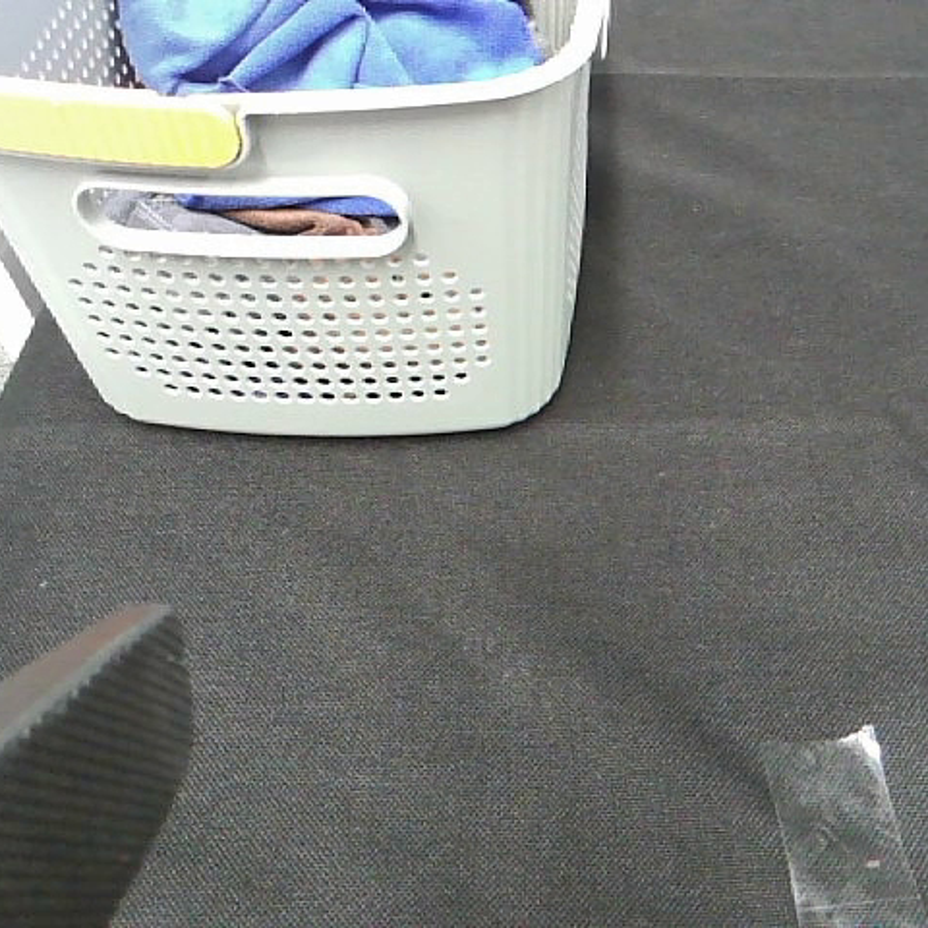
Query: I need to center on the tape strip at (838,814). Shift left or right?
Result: Right
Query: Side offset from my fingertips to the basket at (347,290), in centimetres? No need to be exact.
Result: Left 9 centimetres
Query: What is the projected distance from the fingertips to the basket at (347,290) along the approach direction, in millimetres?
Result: About 278 millimetres
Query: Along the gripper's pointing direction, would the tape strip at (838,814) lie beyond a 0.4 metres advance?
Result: No
